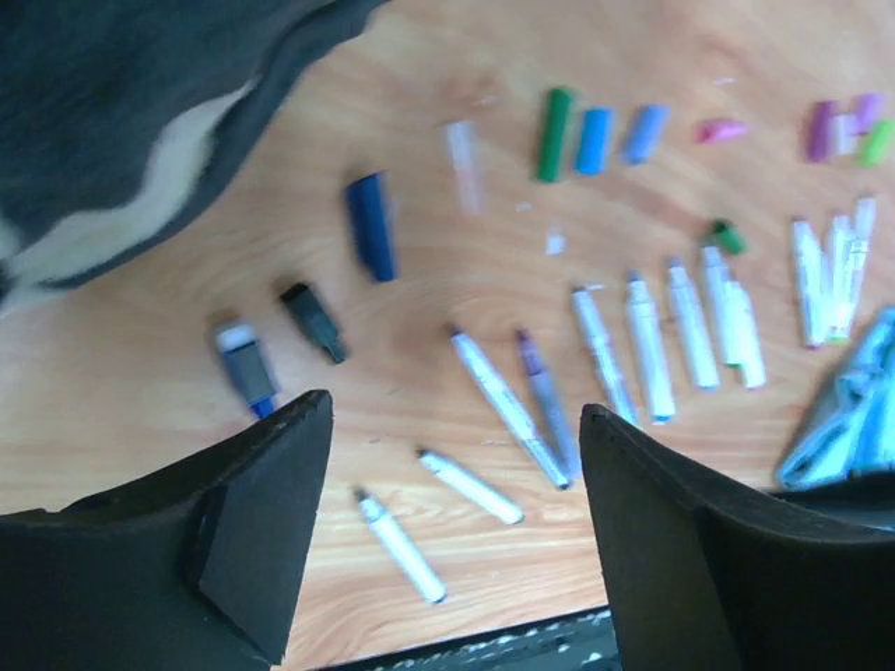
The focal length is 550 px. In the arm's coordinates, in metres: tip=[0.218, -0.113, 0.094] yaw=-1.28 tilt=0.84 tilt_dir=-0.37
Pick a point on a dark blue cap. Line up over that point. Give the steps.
Dark blue cap: at (371, 224)
Where the gripper would land: (341, 345)
Error right in the image ≈ 0.014 m
Error up in the image ≈ 0.047 m
Image right, in the arm's axes = (cos(yaw), sin(yaw)) = (cos(-1.28), sin(-1.28)) = (0.287, -0.958)
Image up, in the arm's axes = (-sin(yaw), cos(yaw)) = (0.958, 0.287)
Move = error right × image right + error up × image up = 0.014 × (0.287, -0.958) + 0.047 × (0.958, 0.287) = (0.049, 0.000) m
Goal = tip + move = (0.218, -0.113) + (0.049, 0.000) = (0.267, -0.113) m
Distance to move = √(0.049² + 0.000²) = 0.049 m
Lined up before the move (within 0.02 m)? 0.049 ≥ 0.02, so no
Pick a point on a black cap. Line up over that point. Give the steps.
Black cap: at (312, 319)
Where the gripper would land: (341, 345)
Error right in the image ≈ -0.012 m
Error up in the image ≈ 0.012 m
Image right, in the arm's axes = (cos(yaw), sin(yaw)) = (cos(-1.28), sin(-1.28)) = (0.287, -0.958)
Image up, in the arm's axes = (-sin(yaw), cos(yaw)) = (0.958, 0.287)
Move = error right × image right + error up × image up = -0.012 × (0.287, -0.958) + 0.012 × (0.958, 0.287) = (0.008, 0.015) m
Goal = tip + move = (0.218, -0.113) + (0.008, 0.015) = (0.226, -0.098) m
Distance to move = √(0.008² + 0.015²) = 0.017 m
Lined up before the move (within 0.02 m)? 0.017 < 0.02, so yes
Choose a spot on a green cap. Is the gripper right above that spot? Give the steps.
Green cap: at (555, 133)
Where the gripper would land: (341, 345)
Error right in the image ≈ 0.106 m
Error up in the image ≈ 0.087 m
Image right, in the arm's axes = (cos(yaw), sin(yaw)) = (cos(-1.28), sin(-1.28)) = (0.287, -0.958)
Image up, in the arm's axes = (-sin(yaw), cos(yaw)) = (0.958, 0.287)
Move = error right × image right + error up × image up = 0.106 × (0.287, -0.958) + 0.087 × (0.958, 0.287) = (0.114, -0.077) m
Goal = tip + move = (0.218, -0.113) + (0.114, -0.077) = (0.332, -0.190) m
Distance to move = √(0.114² + (-0.077)²) = 0.138 m
Lined up (within 0.02 m)? 0.138 ≥ 0.02, so no
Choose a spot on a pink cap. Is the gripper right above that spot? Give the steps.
Pink cap: at (722, 130)
Where the gripper would land: (341, 345)
Error right in the image ≈ 0.244 m
Error up in the image ≈ 0.100 m
Image right, in the arm's axes = (cos(yaw), sin(yaw)) = (cos(-1.28), sin(-1.28)) = (0.287, -0.958)
Image up, in the arm's axes = (-sin(yaw), cos(yaw)) = (0.958, 0.287)
Move = error right × image right + error up × image up = 0.244 × (0.287, -0.958) + 0.100 × (0.958, 0.287) = (0.166, -0.205) m
Goal = tip + move = (0.218, -0.113) + (0.166, -0.205) = (0.384, -0.318) m
Distance to move = √(0.166² + (-0.205)²) = 0.264 m
Lined up (within 0.02 m)? 0.264 ≥ 0.02, so no
